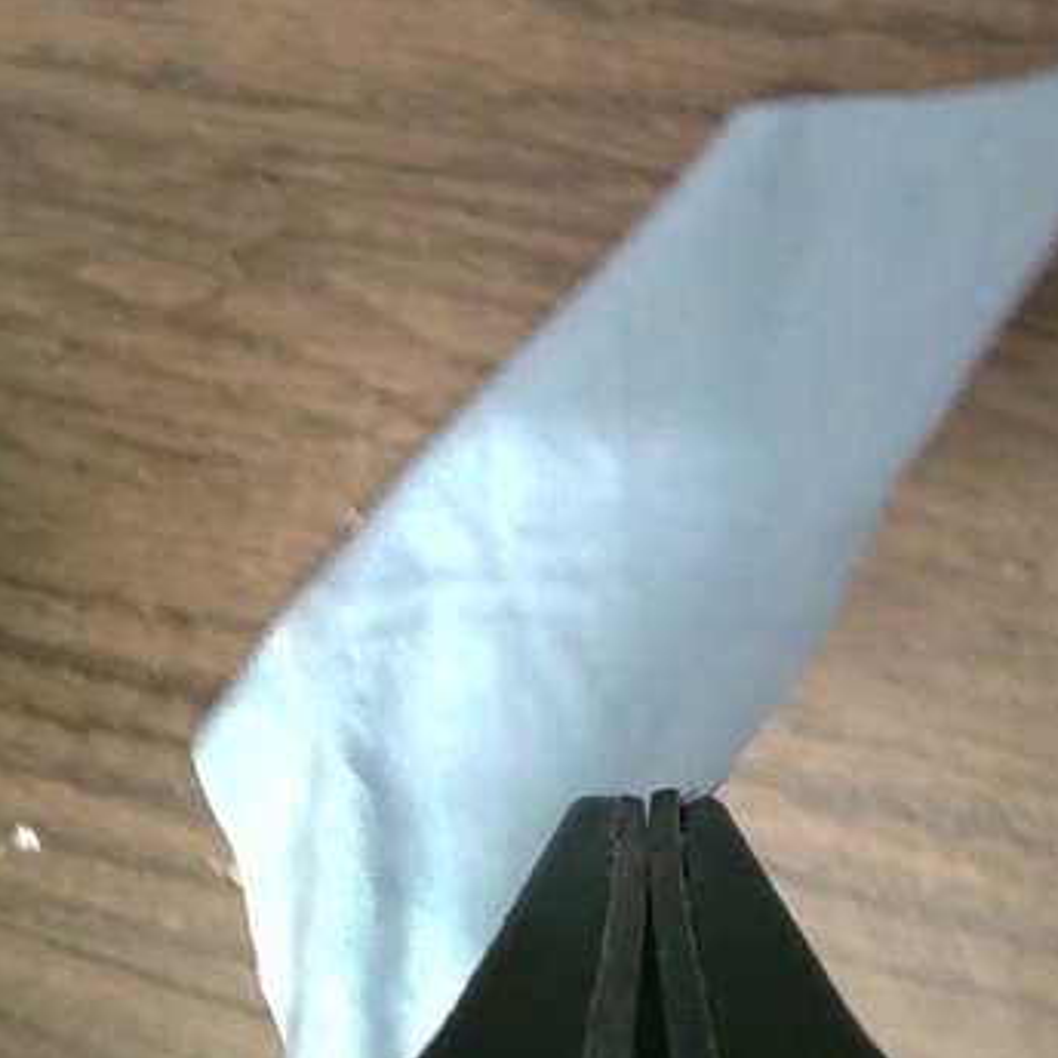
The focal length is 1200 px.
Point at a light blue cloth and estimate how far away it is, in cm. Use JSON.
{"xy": [601, 579], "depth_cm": 16.1}
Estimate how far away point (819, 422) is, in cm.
15.3
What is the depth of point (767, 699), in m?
0.16
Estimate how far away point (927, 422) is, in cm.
15.2
